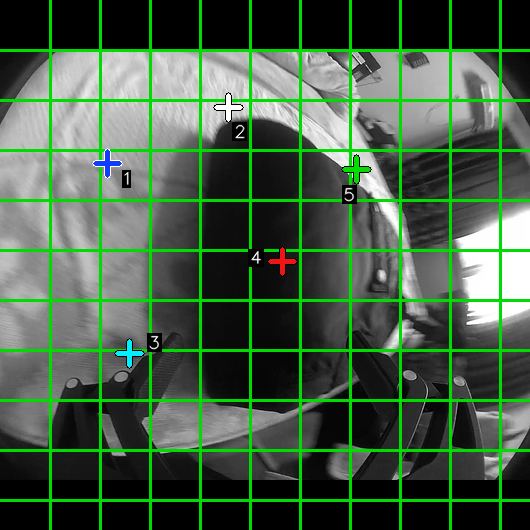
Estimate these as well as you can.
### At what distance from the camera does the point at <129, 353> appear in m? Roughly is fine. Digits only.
0.10

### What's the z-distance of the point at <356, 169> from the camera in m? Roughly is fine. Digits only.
0.55

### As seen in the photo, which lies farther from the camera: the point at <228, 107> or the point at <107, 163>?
point at <228, 107>

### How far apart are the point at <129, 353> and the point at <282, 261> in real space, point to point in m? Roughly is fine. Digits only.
0.12

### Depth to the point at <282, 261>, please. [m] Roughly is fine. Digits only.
0.12

